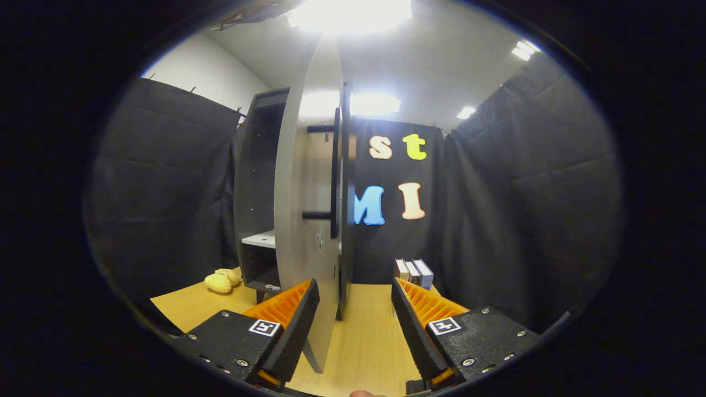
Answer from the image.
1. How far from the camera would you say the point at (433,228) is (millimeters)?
around 1249 mm
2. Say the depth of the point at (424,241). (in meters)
around 1.231 m
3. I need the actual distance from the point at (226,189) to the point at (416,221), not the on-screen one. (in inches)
around 54.2 in
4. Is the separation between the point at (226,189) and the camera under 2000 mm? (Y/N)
Y
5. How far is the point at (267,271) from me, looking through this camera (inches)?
around 24.1 in
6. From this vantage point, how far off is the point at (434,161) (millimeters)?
around 1352 mm
